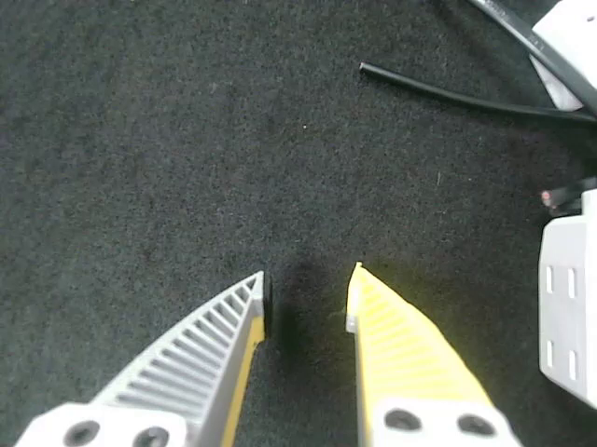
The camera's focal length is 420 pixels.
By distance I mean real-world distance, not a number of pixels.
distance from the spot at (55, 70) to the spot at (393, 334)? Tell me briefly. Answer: I'd say 5.4 in.
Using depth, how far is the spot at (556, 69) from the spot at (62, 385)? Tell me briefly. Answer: 7.0 in
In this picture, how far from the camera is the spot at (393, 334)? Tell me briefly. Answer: Around 3.8 in.
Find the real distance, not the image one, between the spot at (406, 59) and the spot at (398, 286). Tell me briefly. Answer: That's roughly 3.0 in.
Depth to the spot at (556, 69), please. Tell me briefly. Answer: 4.8 in or so.
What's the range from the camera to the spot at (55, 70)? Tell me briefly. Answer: It's roughly 5.7 in from the lens.
